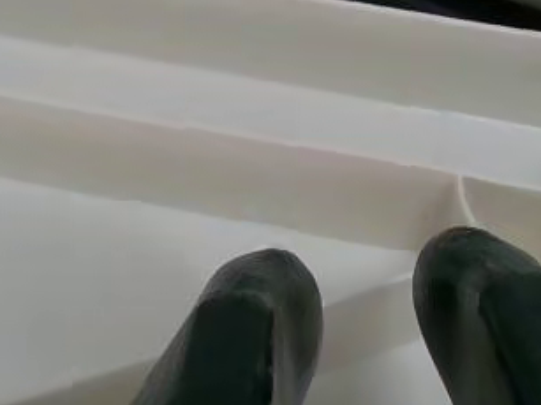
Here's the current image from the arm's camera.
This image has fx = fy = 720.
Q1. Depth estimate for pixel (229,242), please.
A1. 148mm

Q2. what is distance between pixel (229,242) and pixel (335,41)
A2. 54mm

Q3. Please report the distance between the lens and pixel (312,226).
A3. 147mm

